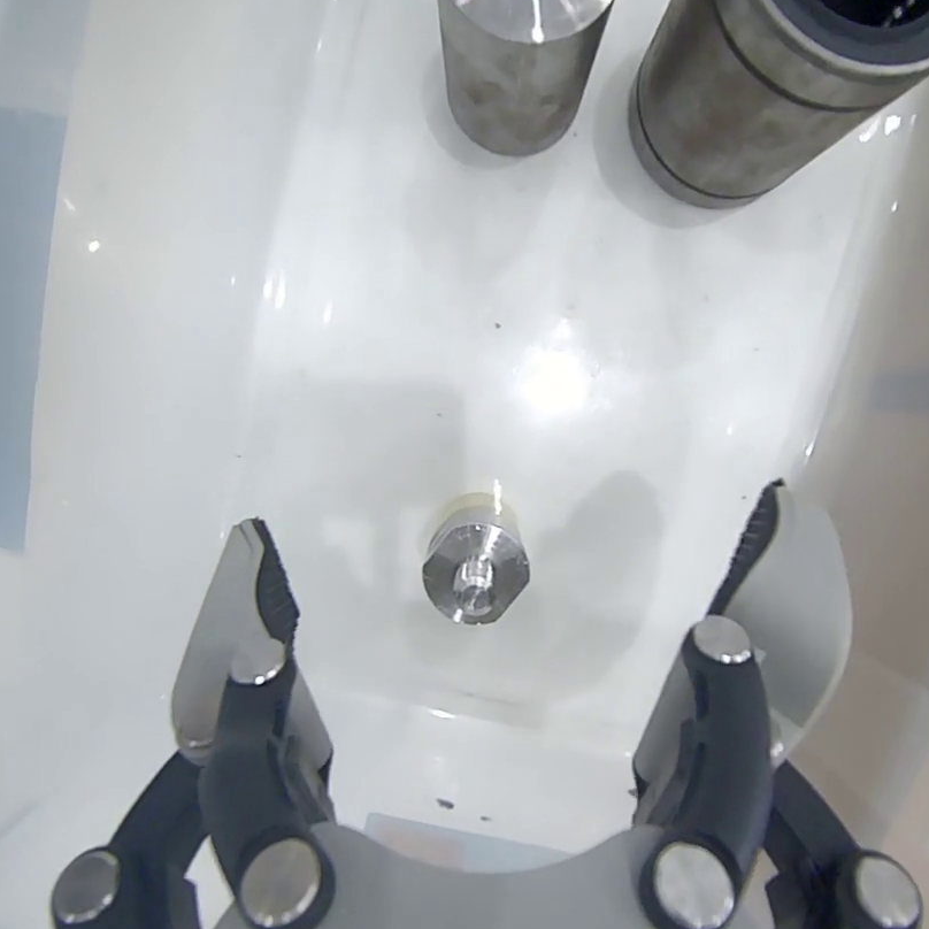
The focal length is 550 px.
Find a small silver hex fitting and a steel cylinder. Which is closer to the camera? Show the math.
Small silver hex fitting: pixel (475, 576), depth ≈ 12.5 cm
Steel cylinder: pixel (528, 24), depth ≈ 10.3 cm
Depths: 10.3 < 12.5
Answer: steel cylinder
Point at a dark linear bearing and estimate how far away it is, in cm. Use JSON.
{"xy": [798, 46], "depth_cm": 8.7}
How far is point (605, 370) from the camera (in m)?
0.17
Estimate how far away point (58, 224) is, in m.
0.09
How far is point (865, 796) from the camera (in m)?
0.12
